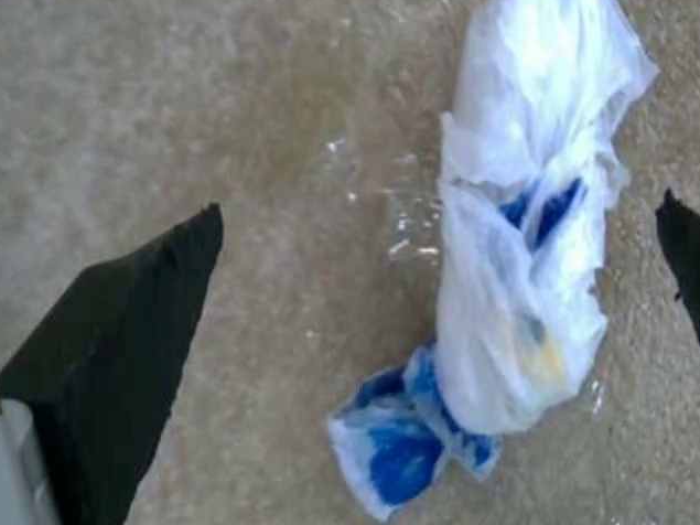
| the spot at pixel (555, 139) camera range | 17.5 cm |
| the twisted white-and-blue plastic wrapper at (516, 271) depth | 16.9 cm |
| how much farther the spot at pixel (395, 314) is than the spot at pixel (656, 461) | 4.3 cm |
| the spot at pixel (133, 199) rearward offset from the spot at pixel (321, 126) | 4.2 cm |
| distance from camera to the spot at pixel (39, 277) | 32.3 cm |
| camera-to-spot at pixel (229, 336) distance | 27.2 cm |
